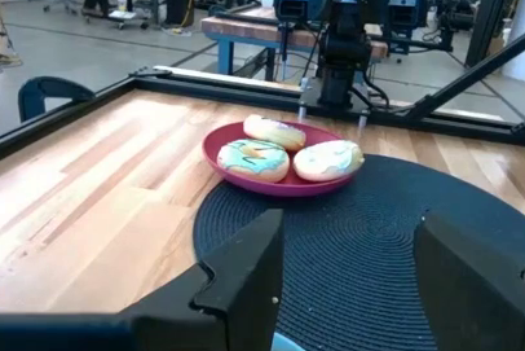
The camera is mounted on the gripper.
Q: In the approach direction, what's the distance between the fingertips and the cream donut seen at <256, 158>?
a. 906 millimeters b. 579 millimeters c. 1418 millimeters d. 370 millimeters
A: d
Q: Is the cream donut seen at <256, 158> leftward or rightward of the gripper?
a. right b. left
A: b
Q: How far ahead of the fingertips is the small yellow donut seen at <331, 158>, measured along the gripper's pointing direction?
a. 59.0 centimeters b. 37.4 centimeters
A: b
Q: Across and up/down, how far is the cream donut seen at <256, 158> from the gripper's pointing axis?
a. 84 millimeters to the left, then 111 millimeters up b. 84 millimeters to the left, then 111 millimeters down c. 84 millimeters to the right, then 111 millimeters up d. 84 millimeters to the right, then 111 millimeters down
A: b
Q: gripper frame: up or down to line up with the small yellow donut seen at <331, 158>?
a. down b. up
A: a
